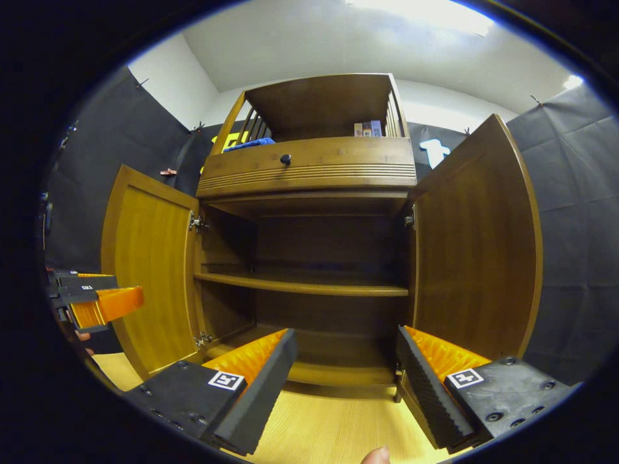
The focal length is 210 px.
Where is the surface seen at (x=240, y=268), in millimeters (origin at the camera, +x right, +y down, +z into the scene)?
(-266, 152, 741)

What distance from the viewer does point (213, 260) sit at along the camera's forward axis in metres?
0.593

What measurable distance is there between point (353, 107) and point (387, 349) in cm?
108.1

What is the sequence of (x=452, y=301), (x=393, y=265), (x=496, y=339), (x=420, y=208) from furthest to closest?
(x=393, y=265) > (x=420, y=208) > (x=452, y=301) > (x=496, y=339)

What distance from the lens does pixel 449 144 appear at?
3.085 ft

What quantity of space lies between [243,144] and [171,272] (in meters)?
0.450

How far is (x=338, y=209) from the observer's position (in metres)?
0.574

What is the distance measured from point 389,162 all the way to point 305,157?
0.188 meters

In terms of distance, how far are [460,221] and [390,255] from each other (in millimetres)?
550

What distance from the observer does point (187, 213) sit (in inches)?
18.90

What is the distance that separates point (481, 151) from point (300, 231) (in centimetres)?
72.4

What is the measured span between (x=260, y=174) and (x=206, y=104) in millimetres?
1457

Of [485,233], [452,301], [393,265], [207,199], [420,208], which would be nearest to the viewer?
[485,233]

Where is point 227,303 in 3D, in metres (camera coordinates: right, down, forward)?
(-0.297, 0.280, 0.650)

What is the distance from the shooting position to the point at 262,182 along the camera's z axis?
46.5cm

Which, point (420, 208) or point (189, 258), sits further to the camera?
point (189, 258)

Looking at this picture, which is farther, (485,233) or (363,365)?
(363,365)

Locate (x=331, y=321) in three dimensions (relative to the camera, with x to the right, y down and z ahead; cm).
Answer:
(7.5, 40.6, 74.9)

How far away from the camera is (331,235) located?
31.20 inches

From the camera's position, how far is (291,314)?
79.6 centimetres

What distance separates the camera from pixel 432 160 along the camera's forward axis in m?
0.935

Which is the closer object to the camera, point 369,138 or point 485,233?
point 485,233

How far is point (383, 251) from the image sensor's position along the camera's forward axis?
2.404 feet
